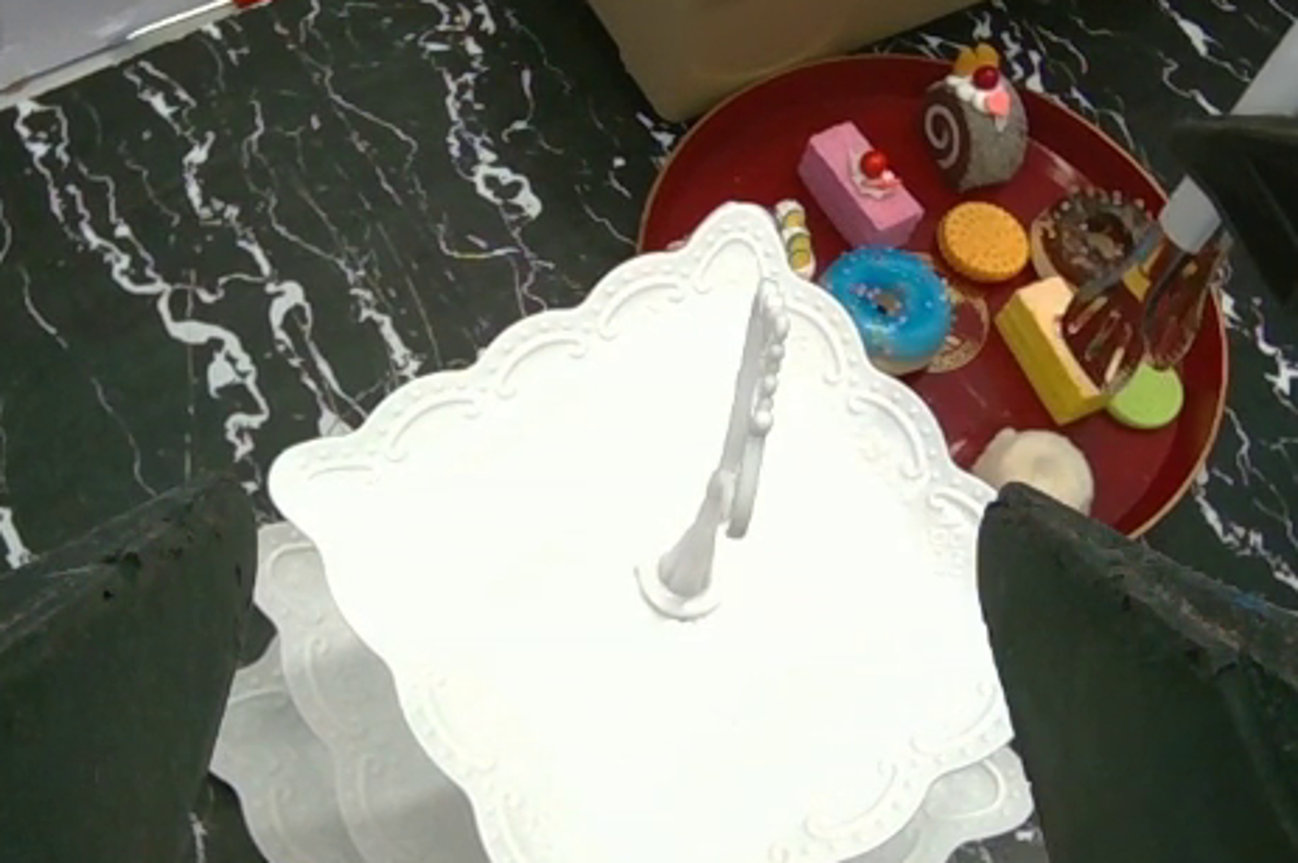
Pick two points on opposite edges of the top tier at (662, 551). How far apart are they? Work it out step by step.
Real span ≈ 14.6 cm
Edge pixels: (522, 322), (850, 858)
Apparent span = √((850 - 522)² + (858 - 322)²) = 628 px
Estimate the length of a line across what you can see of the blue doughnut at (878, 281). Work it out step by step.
Real span ≈ 6.3 cm
Edge pixels: (862, 250), (930, 356)
Apparent span = √((930 - 862)² + (356 - 250)²) = 126 px
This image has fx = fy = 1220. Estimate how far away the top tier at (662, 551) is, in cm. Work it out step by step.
Depth = focal length · real span / apparent span = 1220 · 14.6 / 628 = 28.4 cm
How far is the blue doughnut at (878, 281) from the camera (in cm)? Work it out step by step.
Depth = focal length · real span / apparent span = 1220 · 6.3 / 126 = 61.0 cm
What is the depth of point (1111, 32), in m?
0.741
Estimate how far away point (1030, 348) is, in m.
0.600
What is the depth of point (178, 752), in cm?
12.4
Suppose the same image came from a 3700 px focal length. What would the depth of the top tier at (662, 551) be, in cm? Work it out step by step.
Depth = focal length · real span / apparent span = 3700 · 14.6 / 628 = 86.0 cm
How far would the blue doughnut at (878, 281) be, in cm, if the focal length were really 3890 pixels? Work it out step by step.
Depth = focal length · real span / apparent span = 3890 · 6.3 / 126 = 194.5 cm
